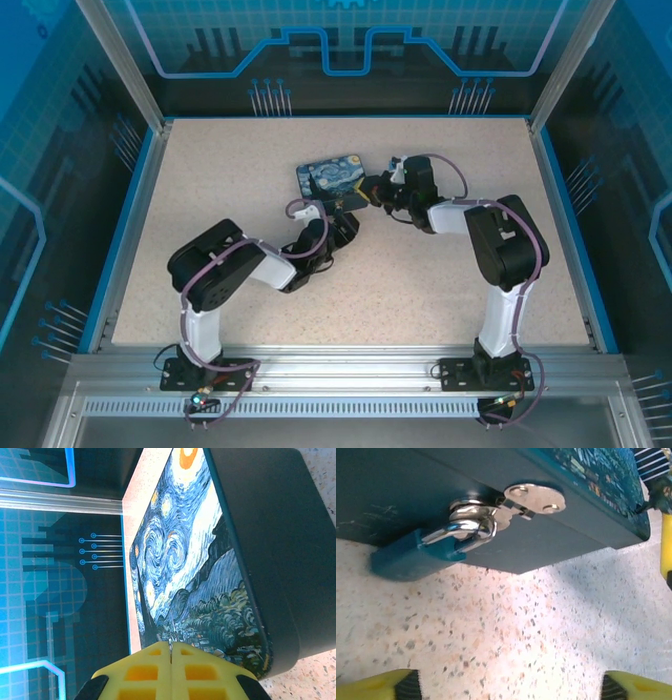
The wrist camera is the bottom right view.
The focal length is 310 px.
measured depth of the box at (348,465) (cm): 7.0
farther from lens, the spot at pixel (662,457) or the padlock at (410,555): spot at pixel (662,457)
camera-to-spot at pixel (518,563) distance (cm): 15.6
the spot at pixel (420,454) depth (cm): 6.8
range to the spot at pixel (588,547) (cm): 14.1
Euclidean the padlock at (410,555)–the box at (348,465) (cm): 3.4
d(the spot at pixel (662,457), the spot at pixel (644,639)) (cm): 36.9
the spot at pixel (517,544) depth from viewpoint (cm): 13.0
